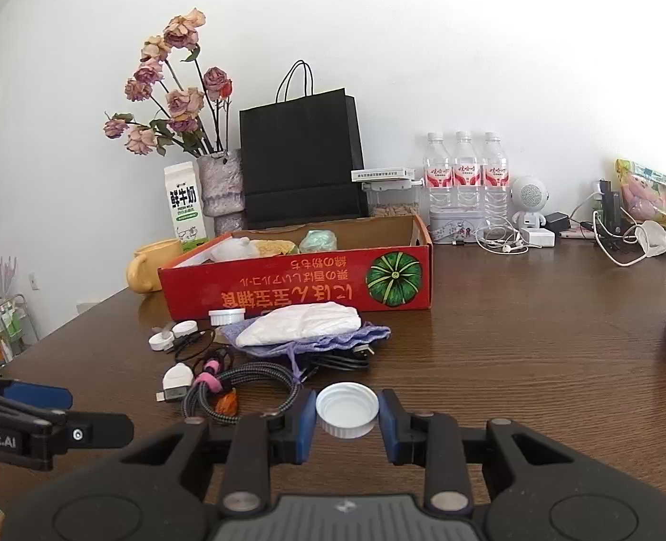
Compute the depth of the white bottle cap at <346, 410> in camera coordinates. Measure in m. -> 0.116 metres
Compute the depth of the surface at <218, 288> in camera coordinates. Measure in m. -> 0.399 metres
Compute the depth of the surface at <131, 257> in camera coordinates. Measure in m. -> 1.043 metres
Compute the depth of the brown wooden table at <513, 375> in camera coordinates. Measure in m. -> 0.234 metres
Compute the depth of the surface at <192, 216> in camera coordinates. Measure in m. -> 0.759 metres
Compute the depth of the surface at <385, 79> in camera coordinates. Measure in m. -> 0.719 metres
